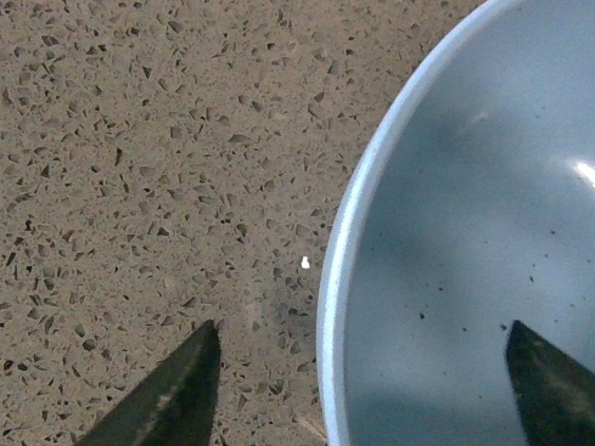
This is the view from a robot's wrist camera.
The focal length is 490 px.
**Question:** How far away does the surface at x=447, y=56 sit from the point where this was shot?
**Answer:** about 7.3 cm

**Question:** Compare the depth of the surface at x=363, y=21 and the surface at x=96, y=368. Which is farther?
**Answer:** the surface at x=363, y=21

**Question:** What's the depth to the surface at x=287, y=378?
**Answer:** about 11.9 cm

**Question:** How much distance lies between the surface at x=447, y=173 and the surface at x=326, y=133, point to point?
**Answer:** about 3.4 cm

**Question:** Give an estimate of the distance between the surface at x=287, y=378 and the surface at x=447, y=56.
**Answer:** about 8.3 cm

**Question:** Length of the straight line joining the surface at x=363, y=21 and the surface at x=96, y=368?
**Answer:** about 11.1 cm

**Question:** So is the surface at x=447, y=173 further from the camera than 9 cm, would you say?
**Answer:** yep

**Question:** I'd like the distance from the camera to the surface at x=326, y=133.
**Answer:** about 12.7 cm

